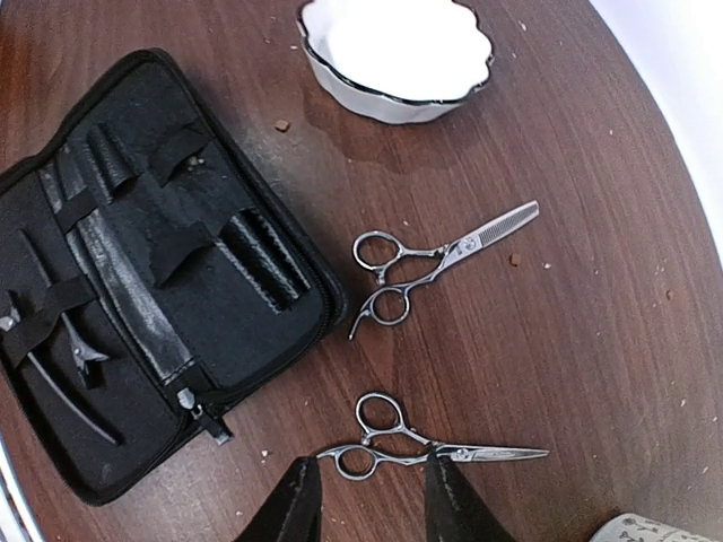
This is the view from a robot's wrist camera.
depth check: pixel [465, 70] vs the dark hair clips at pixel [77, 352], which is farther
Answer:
pixel [465, 70]
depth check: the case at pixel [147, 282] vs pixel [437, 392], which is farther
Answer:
pixel [437, 392]
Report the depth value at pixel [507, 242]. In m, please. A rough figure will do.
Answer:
about 0.26 metres
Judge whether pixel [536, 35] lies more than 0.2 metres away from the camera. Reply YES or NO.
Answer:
YES
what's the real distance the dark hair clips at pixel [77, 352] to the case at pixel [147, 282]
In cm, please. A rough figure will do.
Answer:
about 6 centimetres
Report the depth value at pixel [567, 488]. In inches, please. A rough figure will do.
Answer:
about 9 inches
